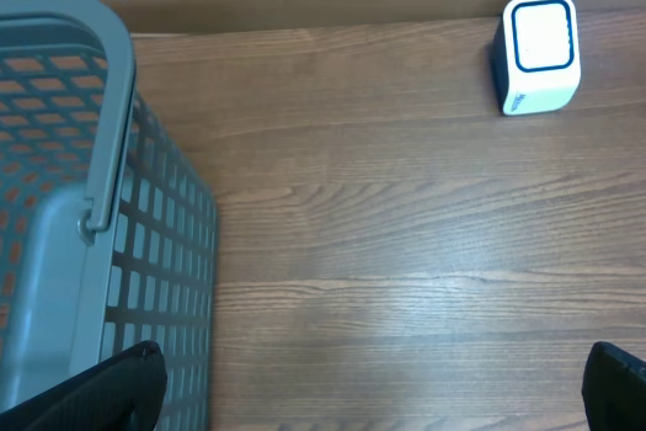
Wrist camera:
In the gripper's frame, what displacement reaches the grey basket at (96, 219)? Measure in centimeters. It's 15.4 centimetres left, 2.6 centimetres down and 13.3 centimetres forward.
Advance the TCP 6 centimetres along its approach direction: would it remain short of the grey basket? Yep.
